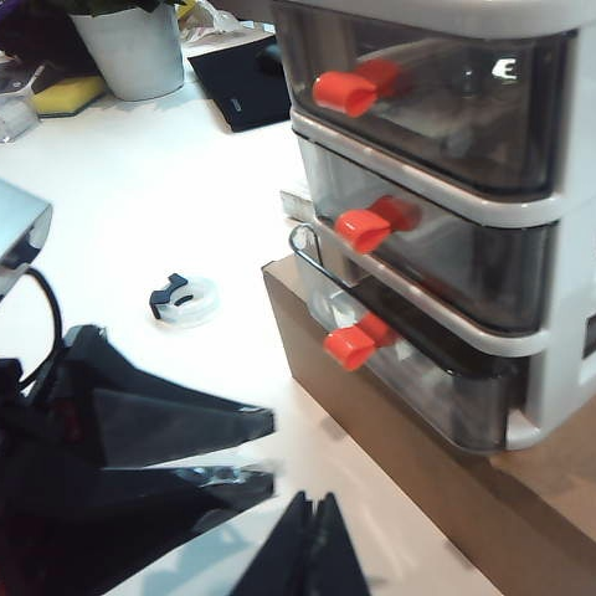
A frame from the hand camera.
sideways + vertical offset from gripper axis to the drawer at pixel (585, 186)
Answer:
right by 2.6in, up by 1.1in
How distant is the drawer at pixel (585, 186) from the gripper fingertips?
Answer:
4.4in
